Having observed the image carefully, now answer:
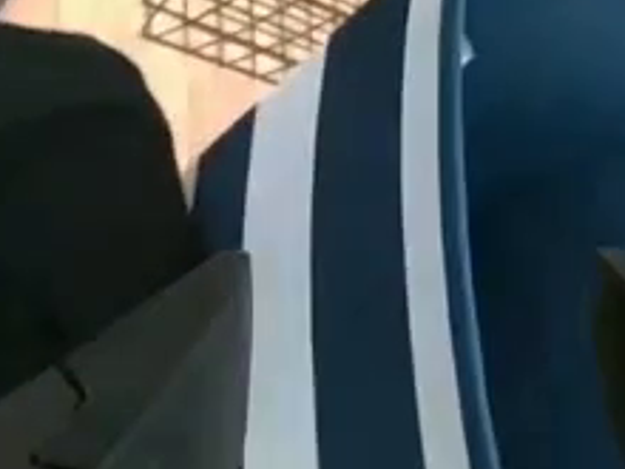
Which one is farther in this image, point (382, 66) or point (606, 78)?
point (606, 78)

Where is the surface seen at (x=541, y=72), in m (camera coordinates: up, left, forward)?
(0.088, -0.125, 0.490)

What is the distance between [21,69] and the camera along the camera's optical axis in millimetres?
436

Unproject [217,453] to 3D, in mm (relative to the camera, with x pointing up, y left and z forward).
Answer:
(-20, 9, 89)

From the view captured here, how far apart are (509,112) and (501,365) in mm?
183

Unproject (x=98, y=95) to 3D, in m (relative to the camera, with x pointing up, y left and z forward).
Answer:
(0.071, 0.108, 0.460)

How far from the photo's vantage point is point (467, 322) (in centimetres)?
29.3

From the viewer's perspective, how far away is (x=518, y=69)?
1.590 ft

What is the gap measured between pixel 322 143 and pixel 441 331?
130mm

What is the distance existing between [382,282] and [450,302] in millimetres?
43

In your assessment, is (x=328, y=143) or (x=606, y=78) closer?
(x=328, y=143)

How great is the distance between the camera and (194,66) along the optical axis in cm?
59.8

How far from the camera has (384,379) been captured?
1.085 ft

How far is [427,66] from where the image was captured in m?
0.35

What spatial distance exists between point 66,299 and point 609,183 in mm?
341

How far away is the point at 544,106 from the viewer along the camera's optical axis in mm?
524

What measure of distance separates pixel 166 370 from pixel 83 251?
14.89 inches

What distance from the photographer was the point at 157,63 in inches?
22.74

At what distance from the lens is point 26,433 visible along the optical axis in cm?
6.6

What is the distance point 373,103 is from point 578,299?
27.2 centimetres
